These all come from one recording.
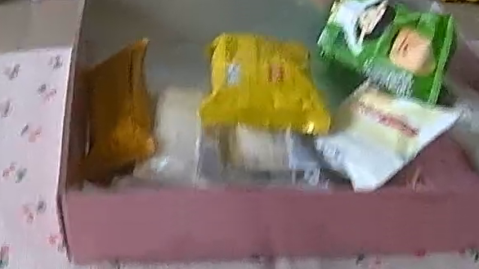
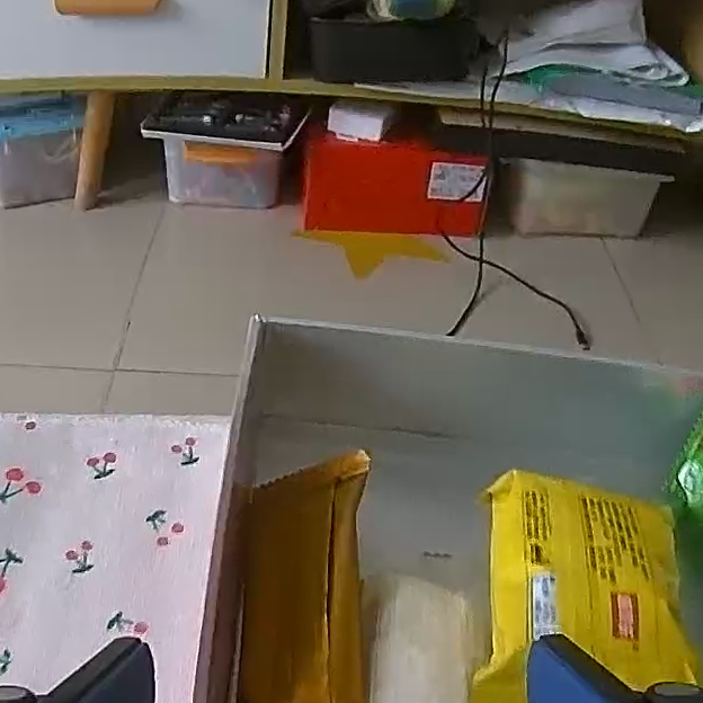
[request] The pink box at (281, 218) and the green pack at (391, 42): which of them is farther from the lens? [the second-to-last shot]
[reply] The green pack
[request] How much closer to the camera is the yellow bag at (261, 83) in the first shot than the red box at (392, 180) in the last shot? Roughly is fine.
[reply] 26 inches
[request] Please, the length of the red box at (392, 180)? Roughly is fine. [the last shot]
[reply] 9 inches
